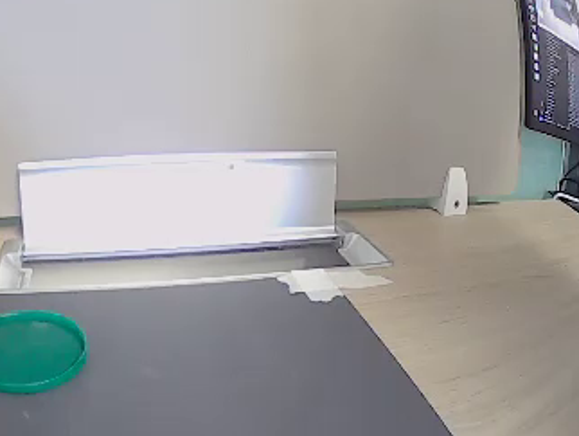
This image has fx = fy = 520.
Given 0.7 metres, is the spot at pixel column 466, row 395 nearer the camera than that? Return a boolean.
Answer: True
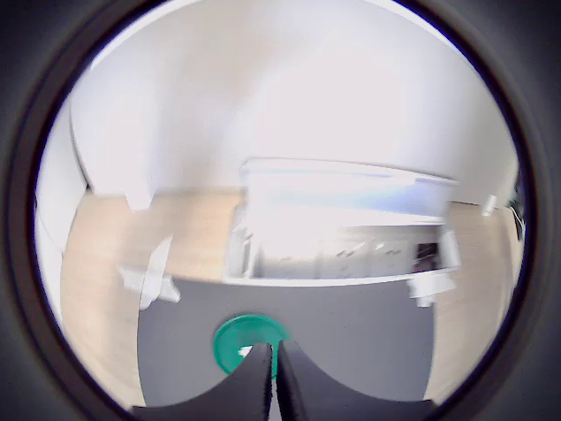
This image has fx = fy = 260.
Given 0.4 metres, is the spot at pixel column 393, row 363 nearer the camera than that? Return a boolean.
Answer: True
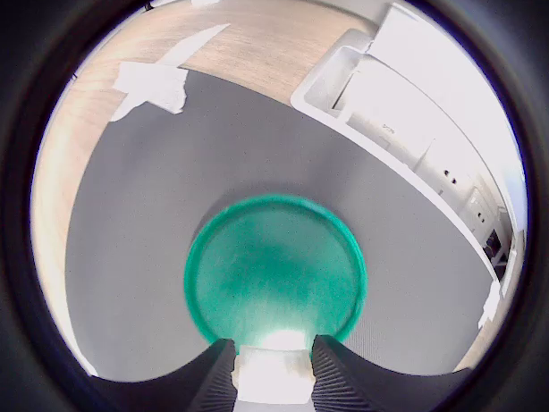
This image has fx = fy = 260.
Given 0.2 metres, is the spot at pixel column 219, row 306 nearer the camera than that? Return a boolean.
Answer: True
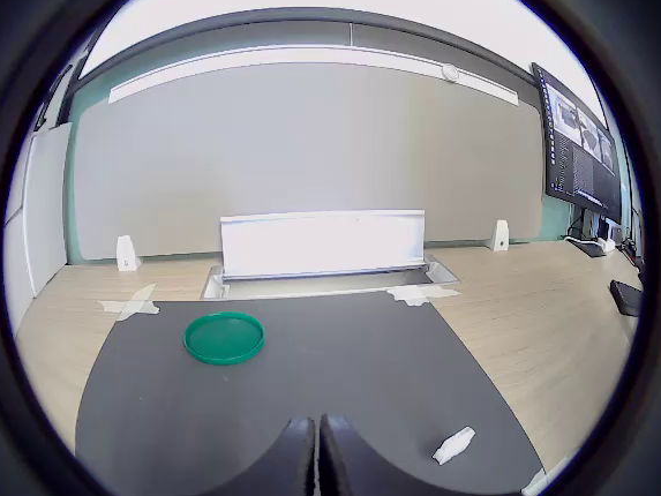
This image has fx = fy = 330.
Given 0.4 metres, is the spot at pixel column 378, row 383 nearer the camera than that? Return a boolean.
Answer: True
